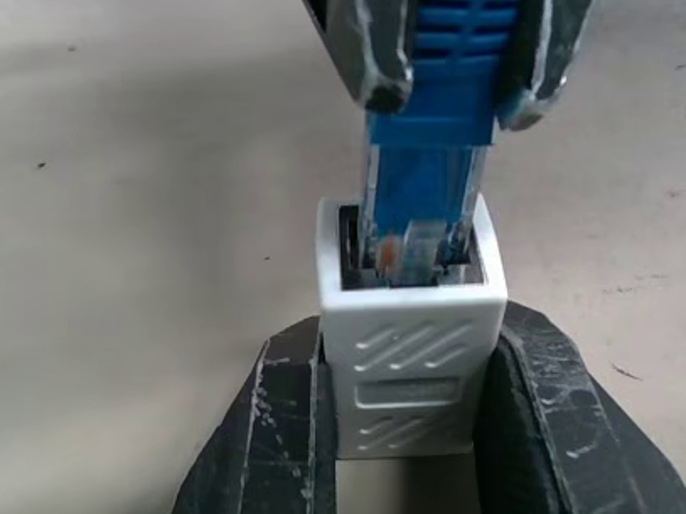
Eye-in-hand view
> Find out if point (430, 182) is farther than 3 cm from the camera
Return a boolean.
true
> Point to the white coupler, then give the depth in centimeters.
(410, 341), 8 cm
